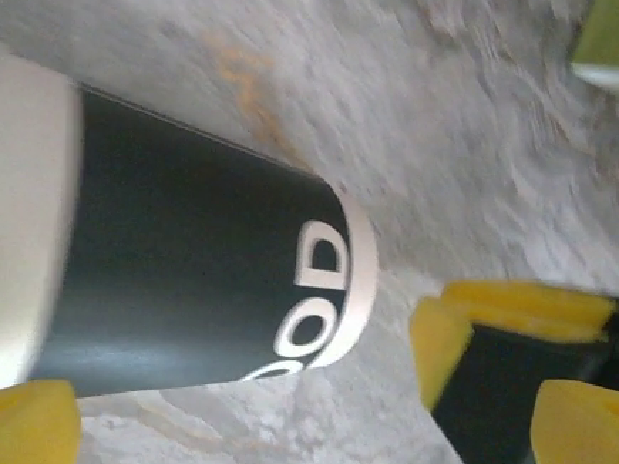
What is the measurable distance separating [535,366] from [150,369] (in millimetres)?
110

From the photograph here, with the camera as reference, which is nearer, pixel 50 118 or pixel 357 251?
pixel 50 118

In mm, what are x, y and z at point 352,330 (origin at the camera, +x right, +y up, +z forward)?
(13, -29, 168)

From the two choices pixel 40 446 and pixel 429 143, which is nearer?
pixel 40 446

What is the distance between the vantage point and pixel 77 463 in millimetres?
212

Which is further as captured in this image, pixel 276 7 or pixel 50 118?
pixel 276 7

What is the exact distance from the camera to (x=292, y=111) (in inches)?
8.15

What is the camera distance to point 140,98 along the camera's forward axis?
18.1cm

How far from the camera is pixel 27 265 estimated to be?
10.2 cm

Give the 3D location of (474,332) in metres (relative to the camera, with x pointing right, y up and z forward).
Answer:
(0.052, -0.032, 0.180)

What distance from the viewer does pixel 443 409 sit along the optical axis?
0.187 metres

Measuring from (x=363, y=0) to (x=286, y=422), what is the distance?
180mm

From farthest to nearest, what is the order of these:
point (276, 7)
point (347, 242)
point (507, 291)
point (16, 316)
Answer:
point (507, 291) > point (276, 7) > point (347, 242) > point (16, 316)

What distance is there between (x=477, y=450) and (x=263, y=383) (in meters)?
0.094

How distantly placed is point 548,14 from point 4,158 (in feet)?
0.776

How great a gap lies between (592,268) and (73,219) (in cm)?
29.5

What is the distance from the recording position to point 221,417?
0.235 metres

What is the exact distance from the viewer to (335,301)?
0.157 metres

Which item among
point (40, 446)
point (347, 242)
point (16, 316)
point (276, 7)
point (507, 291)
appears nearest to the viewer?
point (40, 446)

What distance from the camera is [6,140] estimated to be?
0.327 feet

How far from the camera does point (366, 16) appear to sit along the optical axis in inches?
8.19

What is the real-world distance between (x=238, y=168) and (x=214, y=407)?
0.129 m

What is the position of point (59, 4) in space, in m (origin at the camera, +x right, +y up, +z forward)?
(-0.075, 0.068, 0.162)
